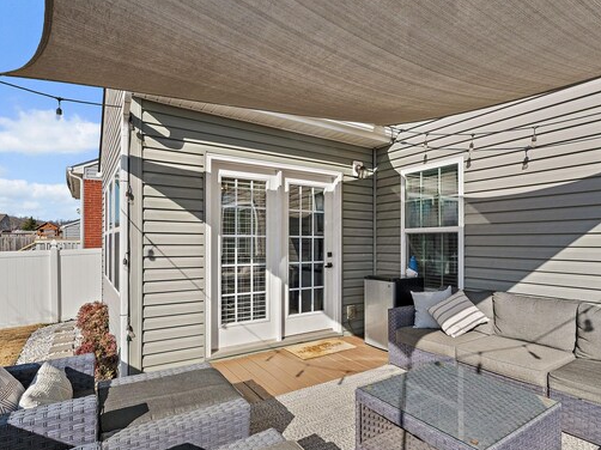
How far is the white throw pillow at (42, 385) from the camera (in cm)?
200.2
